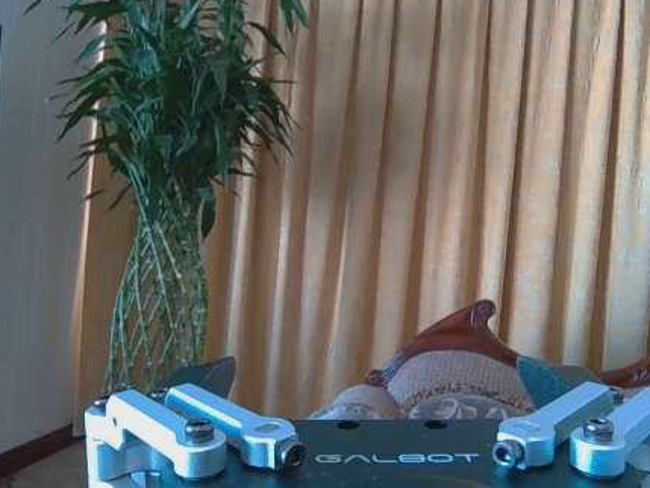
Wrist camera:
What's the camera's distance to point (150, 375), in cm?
195.0
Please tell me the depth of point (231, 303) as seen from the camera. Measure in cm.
260.3
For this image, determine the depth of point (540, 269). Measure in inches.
89.3
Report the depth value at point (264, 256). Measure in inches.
102.0
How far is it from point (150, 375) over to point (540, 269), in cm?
146.2
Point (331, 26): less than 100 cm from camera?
no
